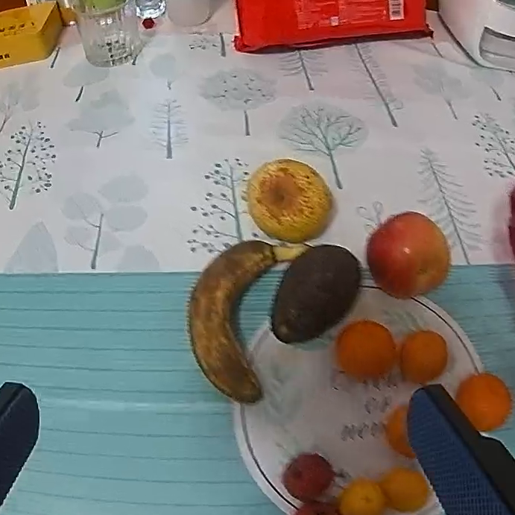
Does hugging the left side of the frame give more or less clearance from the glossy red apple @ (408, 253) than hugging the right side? More.
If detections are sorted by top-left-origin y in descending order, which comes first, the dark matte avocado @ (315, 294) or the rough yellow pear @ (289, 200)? The dark matte avocado.
